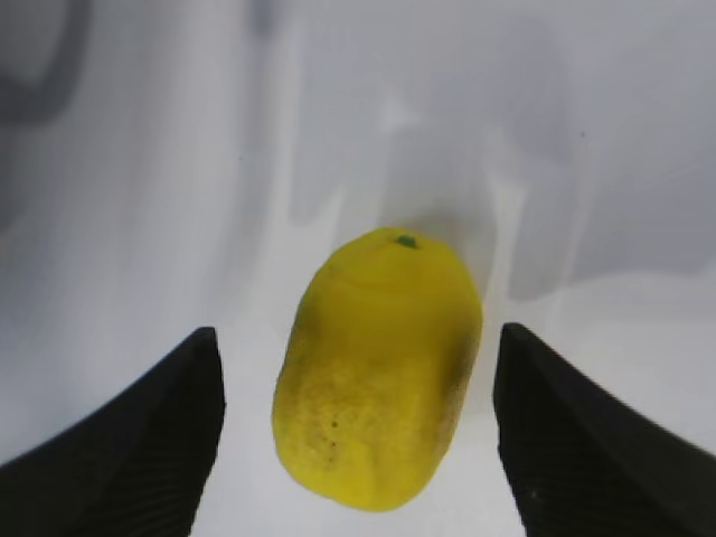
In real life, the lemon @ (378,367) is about 63 millimetres long.
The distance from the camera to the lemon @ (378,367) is 114 millimetres.
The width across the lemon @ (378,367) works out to 41 millimetres.
